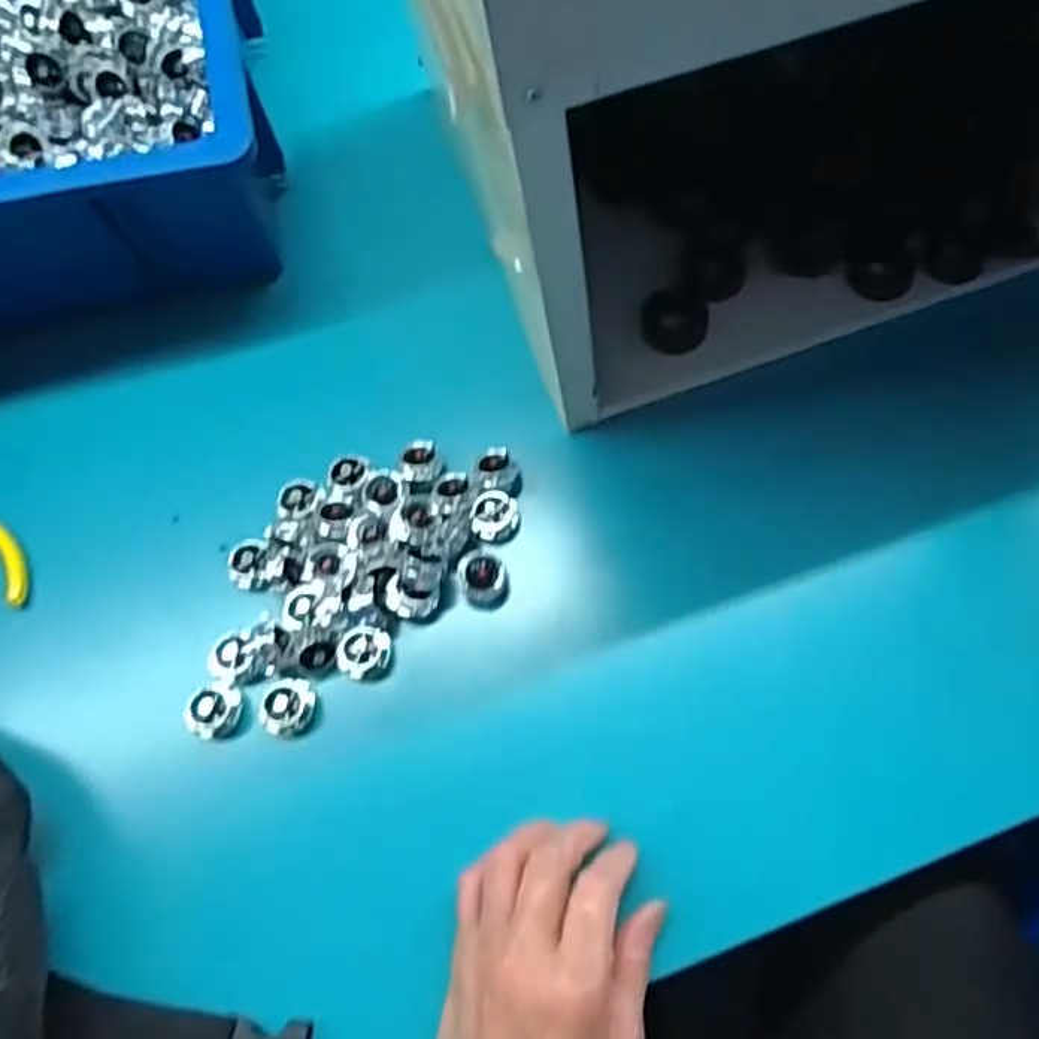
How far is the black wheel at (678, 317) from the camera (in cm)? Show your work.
Edges: (639, 320), (709, 320)
True span ≈ 4.1 cm
Apparent span = 709 - 639 = 70 px
Focal length ≈ 830 px
Distance = focal length × true span / apparent span = 830 × 4.1 / 70 = 48.6 cm
